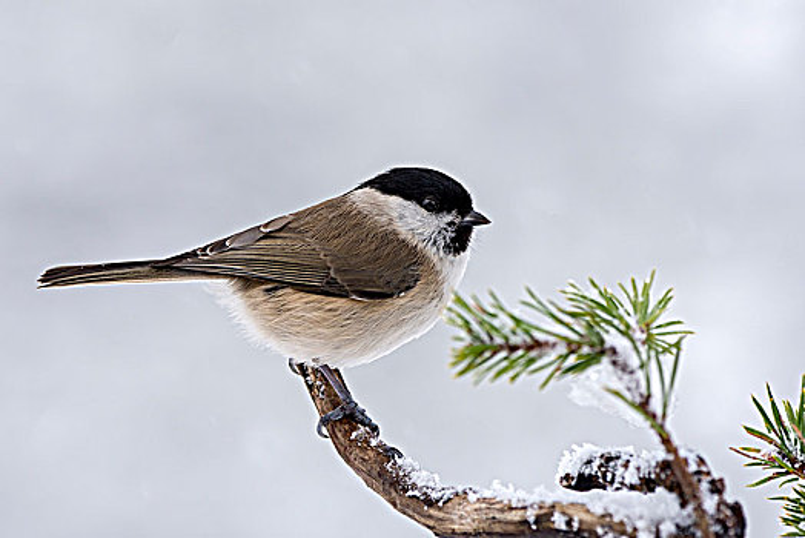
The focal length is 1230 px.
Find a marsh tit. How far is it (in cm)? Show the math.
Location: (331, 272)
Edges: (42, 285), (487, 223)
Span in pixels = √((487 - 42)² + (285 - 223)²) = 449 px
True span ≈ 11.6 cm
Depth = focal length · true span / span in pixels = 1230 · 11.6 / 449 = 31.8 cm
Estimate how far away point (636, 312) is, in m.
0.207
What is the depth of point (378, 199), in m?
0.329
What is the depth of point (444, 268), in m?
0.320
